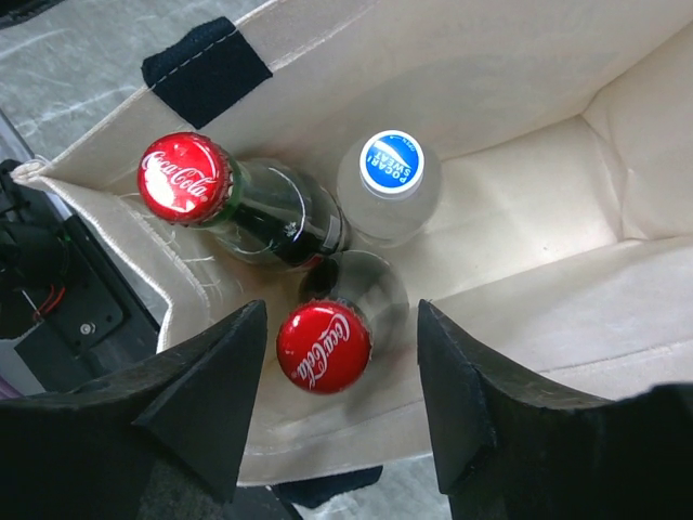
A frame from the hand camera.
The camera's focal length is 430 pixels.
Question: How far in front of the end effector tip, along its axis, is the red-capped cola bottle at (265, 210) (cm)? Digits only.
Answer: 4.8

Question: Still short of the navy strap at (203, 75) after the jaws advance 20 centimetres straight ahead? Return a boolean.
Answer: false

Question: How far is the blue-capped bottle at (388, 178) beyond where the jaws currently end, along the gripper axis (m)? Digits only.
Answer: 0.071

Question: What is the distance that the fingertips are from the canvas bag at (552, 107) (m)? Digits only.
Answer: 0.264

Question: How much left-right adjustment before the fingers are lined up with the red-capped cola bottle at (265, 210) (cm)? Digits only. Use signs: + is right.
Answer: -3.2

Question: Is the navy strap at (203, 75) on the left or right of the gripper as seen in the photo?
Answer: left

